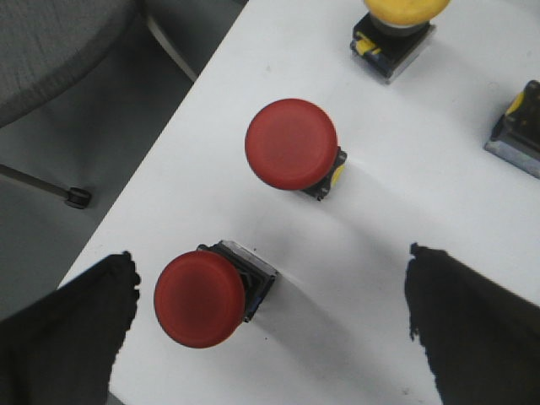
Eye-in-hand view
- Let me know the depth of the surface at [457, 94].
A. 410 millimetres
B. 232 millimetres
- B. 232 millimetres
- Give the 3D distance separating the surface at [457, 94] and the surface at [104, 47].
A. 233 millimetres
B. 362 millimetres
C. 564 millimetres
D. 150 millimetres
- C. 564 millimetres
- how far away is the surface at [199, 284] from the camera in this shot
A. 303 millimetres
B. 169 millimetres
- B. 169 millimetres
- Tell me how far into the scene the surface at [104, 47] sits, measured from the camera.
A. 1151 millimetres
B. 2078 millimetres
C. 637 millimetres
D. 353 millimetres
- C. 637 millimetres
- What distance is the surface at [501, 32] from the camera at?
A. 473 millimetres
B. 231 millimetres
C. 965 millimetres
- B. 231 millimetres
- In this picture, how far from the camera is the surface at [229, 86]?
A. 501 millimetres
B. 255 millimetres
- B. 255 millimetres
- I want to know how far the surface at [240, 139] is from the camera.
A. 251 millimetres
B. 439 millimetres
C. 143 millimetres
- A. 251 millimetres
- What is the distance between the camera and the surface at [332, 327]?
A. 469 millimetres
B. 230 millimetres
- B. 230 millimetres
